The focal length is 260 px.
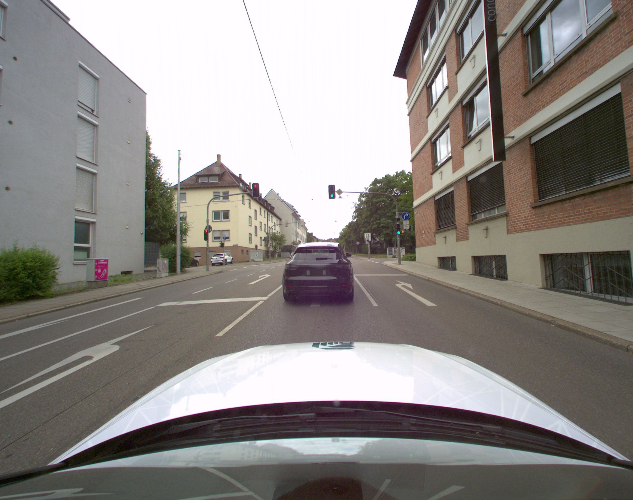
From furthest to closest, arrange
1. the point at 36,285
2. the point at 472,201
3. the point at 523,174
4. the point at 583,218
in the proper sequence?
the point at 472,201 → the point at 36,285 → the point at 523,174 → the point at 583,218

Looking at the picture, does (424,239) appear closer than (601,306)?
No

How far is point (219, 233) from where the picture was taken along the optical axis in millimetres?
38392

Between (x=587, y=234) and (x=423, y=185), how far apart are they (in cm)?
1194

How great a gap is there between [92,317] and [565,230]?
12739mm

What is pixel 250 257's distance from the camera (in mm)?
38847

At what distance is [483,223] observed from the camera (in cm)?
1053

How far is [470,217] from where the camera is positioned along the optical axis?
11.7 metres

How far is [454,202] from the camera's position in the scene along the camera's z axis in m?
13.2

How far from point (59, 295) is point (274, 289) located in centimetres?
814

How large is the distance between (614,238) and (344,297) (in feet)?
21.0

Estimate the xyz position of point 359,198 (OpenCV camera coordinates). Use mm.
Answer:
(9005, -10707, 53465)

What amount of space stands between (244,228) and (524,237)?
122 feet

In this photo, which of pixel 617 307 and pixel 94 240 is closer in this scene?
pixel 617 307

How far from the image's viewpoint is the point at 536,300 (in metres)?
6.09

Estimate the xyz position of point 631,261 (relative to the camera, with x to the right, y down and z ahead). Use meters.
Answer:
(6.77, 0.24, 5.20)

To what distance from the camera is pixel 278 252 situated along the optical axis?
182 ft

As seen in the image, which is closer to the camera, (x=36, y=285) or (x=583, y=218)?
(x=583, y=218)

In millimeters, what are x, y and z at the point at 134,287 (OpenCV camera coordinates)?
(-8123, 1644, 12031)

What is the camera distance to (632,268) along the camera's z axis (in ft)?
17.1

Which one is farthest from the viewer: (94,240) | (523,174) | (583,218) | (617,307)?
(94,240)

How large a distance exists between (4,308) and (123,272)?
942cm

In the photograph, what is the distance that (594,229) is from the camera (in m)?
5.97
